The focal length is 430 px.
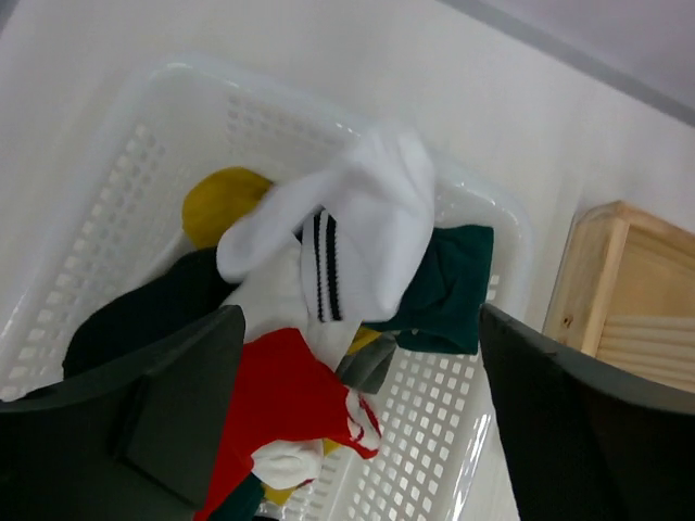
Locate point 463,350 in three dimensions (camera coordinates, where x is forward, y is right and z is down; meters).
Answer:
(0.266, 0.069, 0.056)

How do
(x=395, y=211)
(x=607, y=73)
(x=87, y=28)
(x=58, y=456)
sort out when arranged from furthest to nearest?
(x=607, y=73) → (x=87, y=28) → (x=395, y=211) → (x=58, y=456)

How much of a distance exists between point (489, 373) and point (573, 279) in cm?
27.2

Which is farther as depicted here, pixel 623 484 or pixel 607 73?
pixel 607 73

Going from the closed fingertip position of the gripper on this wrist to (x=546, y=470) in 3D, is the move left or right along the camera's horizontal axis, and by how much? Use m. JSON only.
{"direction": "right", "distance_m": 0.043}

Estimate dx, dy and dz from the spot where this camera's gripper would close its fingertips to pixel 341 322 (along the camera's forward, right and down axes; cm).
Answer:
(13.4, -0.9, 2.2)

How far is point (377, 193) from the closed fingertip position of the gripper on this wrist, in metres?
0.120

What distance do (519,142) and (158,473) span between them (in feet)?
1.302

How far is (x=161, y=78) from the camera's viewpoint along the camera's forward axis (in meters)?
0.234

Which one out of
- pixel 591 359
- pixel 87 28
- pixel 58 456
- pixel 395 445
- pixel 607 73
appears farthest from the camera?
pixel 607 73

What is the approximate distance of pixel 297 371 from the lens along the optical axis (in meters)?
0.246

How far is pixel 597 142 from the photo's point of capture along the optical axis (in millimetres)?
414

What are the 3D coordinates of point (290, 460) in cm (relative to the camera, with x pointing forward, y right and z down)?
(27.7, -4.1, 13.1)

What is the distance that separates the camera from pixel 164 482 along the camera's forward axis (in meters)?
0.093

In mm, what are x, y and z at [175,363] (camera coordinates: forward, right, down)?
(97, -41, 24)

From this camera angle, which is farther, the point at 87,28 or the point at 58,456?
the point at 87,28

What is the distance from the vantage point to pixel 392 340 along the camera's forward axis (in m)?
0.326

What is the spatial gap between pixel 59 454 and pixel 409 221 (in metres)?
0.207

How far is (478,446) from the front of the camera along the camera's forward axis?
249 mm

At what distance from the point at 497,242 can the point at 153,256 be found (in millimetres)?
237

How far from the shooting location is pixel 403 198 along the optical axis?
0.249 m

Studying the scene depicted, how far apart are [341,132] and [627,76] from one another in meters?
0.361

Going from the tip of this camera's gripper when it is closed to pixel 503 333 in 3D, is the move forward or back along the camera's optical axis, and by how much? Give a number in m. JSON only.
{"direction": "back", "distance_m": 0.026}

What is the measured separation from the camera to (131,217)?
0.264 metres

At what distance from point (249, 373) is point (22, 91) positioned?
11.01 inches

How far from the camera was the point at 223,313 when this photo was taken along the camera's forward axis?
0.136 metres

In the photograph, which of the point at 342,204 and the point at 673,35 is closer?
the point at 342,204
